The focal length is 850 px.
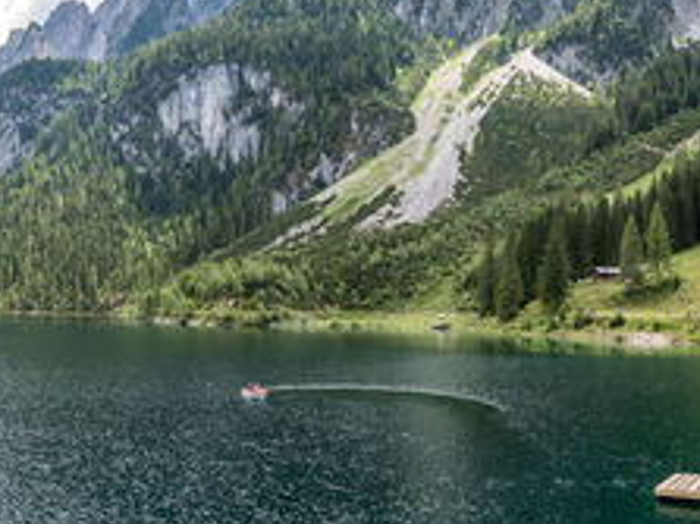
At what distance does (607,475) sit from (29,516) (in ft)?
106

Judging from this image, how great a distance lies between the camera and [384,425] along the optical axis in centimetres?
6919

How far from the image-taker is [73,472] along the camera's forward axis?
54.2 meters

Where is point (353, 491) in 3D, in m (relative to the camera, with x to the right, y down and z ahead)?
(0.20, 13.05, 48.72)

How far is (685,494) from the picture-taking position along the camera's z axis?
44099 millimetres

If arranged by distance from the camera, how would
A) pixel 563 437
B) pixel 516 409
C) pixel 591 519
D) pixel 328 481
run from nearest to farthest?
pixel 591 519, pixel 328 481, pixel 563 437, pixel 516 409

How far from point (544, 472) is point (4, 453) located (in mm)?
36975

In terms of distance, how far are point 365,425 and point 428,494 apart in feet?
71.9

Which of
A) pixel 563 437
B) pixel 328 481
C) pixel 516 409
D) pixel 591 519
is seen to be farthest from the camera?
pixel 516 409

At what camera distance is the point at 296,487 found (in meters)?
49.5

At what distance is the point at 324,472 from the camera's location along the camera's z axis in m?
53.4

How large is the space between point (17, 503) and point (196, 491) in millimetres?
9618

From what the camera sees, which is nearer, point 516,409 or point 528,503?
point 528,503

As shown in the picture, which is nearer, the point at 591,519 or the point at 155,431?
the point at 591,519

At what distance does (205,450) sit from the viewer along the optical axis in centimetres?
6042

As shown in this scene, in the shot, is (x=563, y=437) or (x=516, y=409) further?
(x=516, y=409)

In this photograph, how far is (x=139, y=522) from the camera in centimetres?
4311

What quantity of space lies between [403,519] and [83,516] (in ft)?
54.3

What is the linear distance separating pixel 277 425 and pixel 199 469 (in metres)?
15.3

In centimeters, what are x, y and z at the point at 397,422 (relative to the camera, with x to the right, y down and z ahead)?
(393, 1321, 7055)

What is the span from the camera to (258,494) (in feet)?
158

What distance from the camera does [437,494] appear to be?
47496 millimetres

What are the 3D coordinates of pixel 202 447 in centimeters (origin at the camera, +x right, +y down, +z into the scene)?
(-1058, 1329, 6152)
